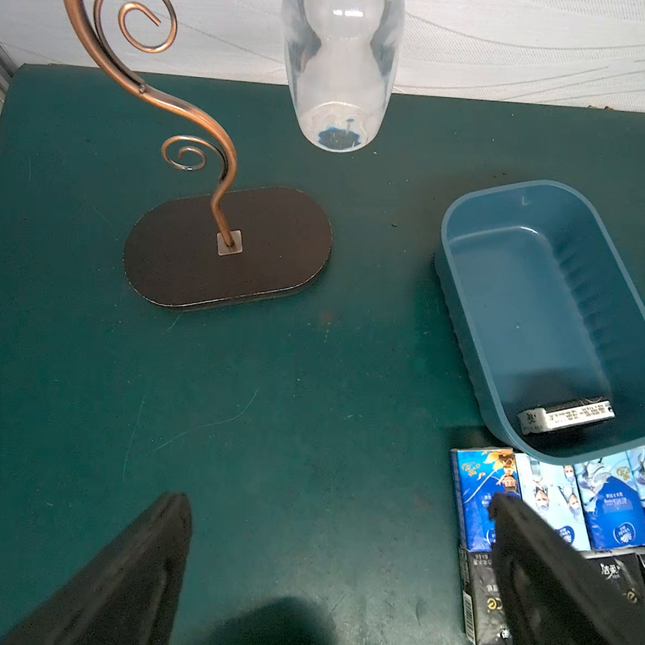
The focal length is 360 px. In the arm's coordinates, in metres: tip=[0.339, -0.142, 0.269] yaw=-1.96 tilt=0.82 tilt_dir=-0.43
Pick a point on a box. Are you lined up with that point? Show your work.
Box: at (639, 345)
Spot straight below the gripper: (328, 474)
Gap right in the image ≈ 0.278 m
Gap up in the image ≈ 0.099 m
Image right, in the arm's axes = (cos(yaw), sin(yaw)) = (cos(-1.96), sin(-1.96)) = (-0.379, -0.925)
Image up, in the arm's axes = (-sin(yaw), cos(yaw)) = (0.925, -0.379)
Move = gap right * image right + gap up * image up = 0.278 * (-0.379, -0.925) + 0.099 * (0.925, -0.379) = (-0.014, -0.295) m
New position = tip + move = (0.339, -0.142) + (-0.014, -0.295) = (0.325, -0.437) m
Length of the move = sqrt((-0.014)^2 + (-0.295)^2) = 0.295 m
Lined up (within 0.02 m)? 0.295 >= 0.02, so no
